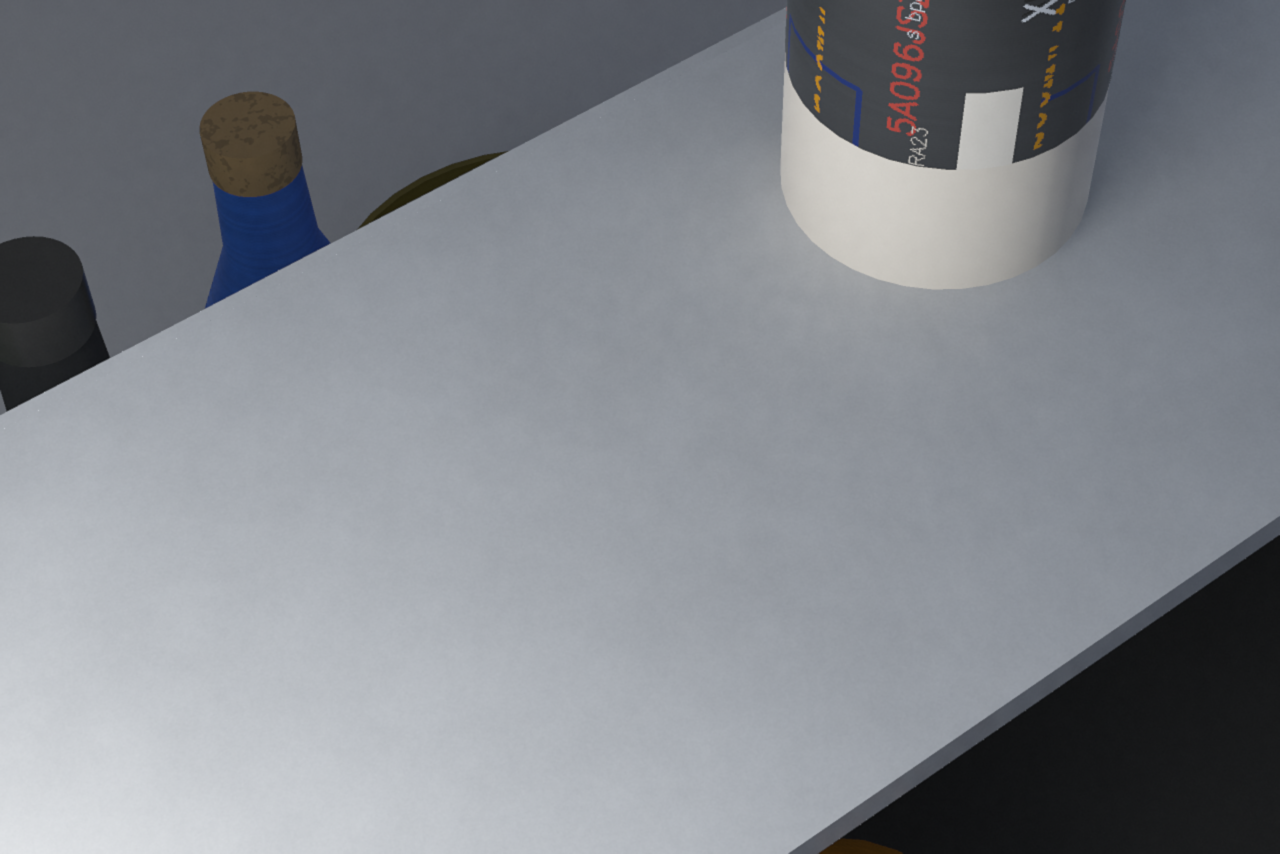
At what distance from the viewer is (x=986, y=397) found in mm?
528

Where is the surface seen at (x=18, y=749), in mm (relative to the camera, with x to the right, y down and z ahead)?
(-128, 66, 475)

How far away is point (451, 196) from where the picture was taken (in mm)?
571

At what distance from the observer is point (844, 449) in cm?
52.0

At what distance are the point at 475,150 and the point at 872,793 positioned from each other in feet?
2.040

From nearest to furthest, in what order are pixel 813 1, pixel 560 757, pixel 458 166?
pixel 560 757 < pixel 813 1 < pixel 458 166

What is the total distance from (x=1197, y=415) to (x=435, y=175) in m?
0.495

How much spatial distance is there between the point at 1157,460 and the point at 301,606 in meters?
0.192

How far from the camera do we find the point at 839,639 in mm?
488

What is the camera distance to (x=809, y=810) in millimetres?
463

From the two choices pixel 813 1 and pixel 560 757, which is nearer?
pixel 560 757

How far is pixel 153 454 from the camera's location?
20.56 inches

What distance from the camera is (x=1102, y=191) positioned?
0.568 m

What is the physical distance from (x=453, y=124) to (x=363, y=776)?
0.620m

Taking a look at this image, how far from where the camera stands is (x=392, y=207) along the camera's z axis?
95.2cm

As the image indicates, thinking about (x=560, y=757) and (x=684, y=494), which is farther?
(x=684, y=494)

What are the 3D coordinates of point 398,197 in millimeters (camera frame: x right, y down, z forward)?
(-99, -95, 953)

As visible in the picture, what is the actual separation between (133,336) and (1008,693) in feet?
1.913

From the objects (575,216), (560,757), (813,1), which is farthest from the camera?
(575,216)

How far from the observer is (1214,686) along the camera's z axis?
23.57 inches

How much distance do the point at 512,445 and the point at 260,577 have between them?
64mm

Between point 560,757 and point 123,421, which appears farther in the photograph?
point 123,421

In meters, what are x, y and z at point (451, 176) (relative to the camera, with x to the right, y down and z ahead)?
(-0.079, -0.104, 0.964)
